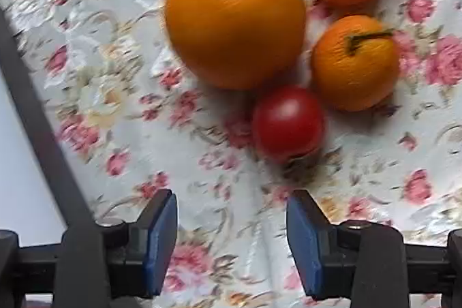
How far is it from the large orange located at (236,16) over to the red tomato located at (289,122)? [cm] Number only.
5.2
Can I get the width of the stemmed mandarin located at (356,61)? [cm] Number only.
4.1
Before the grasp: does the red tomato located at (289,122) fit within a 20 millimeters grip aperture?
No.
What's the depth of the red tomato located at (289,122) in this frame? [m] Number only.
0.221
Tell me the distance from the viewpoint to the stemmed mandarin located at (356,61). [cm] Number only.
21.9
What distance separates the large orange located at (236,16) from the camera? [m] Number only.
0.209
